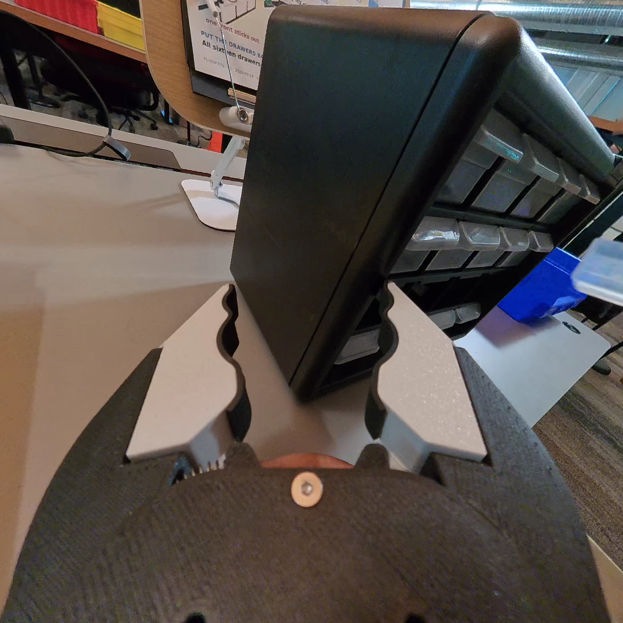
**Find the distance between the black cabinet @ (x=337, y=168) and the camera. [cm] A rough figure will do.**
~13 cm

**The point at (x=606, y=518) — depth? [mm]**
~1088 mm

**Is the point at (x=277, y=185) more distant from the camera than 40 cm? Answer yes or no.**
No

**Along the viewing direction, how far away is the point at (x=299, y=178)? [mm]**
~156 mm

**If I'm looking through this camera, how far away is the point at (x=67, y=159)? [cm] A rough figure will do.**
~37 cm

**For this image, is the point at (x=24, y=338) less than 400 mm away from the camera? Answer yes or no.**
Yes

